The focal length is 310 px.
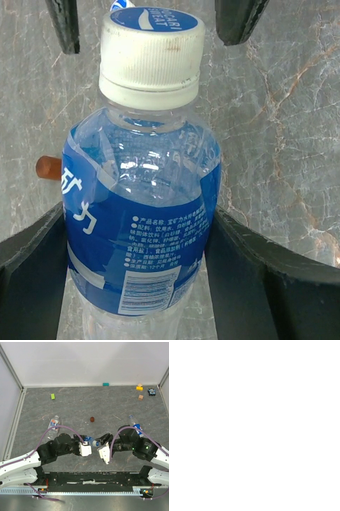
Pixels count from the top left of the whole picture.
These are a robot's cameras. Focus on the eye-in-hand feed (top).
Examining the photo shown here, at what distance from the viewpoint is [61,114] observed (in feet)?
1.356

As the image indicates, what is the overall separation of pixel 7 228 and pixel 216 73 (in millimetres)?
363

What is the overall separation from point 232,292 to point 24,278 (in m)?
0.064

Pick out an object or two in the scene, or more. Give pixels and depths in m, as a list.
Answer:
- bottle (142, 262): 0.106 m

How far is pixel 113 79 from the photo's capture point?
0.281 ft

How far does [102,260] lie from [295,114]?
22.6cm

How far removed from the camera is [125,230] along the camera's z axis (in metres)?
0.098

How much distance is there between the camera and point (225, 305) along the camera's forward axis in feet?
0.361

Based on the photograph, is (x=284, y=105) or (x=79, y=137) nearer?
(x=79, y=137)

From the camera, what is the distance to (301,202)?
0.261 m

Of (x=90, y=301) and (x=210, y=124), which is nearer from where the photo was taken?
(x=90, y=301)

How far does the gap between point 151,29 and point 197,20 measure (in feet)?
0.052

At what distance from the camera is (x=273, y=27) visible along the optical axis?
293 mm

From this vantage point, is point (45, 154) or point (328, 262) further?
point (45, 154)

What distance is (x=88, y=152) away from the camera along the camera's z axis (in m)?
0.101

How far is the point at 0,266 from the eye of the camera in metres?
0.070

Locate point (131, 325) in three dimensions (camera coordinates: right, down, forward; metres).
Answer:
(-0.018, 0.070, 0.136)

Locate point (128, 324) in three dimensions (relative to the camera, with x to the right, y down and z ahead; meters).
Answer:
(-0.019, 0.068, 0.133)
